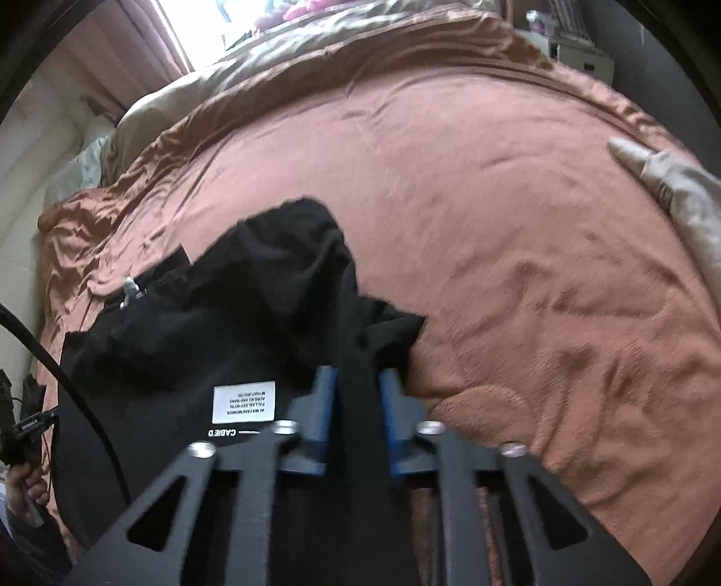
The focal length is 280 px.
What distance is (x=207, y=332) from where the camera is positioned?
15.9 cm

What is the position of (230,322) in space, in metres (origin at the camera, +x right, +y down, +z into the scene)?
(-0.079, 0.011, 0.161)

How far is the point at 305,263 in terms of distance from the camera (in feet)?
0.513

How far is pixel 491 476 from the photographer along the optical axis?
61 mm

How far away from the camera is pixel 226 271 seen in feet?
0.546

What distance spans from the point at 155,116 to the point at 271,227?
42.26 inches

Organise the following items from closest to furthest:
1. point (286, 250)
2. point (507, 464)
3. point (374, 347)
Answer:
point (507, 464)
point (374, 347)
point (286, 250)

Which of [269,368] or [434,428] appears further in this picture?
[269,368]

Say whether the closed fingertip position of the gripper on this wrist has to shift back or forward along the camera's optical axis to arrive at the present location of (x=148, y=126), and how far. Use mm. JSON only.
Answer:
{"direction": "forward", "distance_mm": 529}

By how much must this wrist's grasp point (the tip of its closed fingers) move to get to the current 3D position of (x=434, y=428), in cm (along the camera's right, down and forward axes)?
(2.2, 0.1, -5.4)

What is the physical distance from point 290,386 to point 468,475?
0.335 ft

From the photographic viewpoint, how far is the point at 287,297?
148 millimetres

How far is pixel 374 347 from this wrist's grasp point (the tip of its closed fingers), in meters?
0.020

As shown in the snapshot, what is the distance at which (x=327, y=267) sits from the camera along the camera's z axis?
15.0 cm

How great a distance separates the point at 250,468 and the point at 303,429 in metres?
0.022

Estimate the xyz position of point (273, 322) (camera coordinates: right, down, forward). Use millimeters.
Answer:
(-46, 10, 151)

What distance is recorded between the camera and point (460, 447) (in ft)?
0.218

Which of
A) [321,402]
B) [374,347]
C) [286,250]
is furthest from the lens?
[286,250]

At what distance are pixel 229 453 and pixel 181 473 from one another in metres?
0.017

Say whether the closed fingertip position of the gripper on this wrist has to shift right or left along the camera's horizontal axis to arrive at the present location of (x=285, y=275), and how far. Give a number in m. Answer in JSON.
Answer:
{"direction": "left", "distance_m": 0.042}

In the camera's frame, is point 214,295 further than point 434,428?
Yes

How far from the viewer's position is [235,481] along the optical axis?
0.206 feet

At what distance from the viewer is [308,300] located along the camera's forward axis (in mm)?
146

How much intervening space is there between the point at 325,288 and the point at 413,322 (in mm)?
51

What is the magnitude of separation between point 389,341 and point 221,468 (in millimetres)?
88

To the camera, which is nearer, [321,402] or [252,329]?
[321,402]

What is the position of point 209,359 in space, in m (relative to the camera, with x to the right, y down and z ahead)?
(-0.091, 0.034, 0.152)
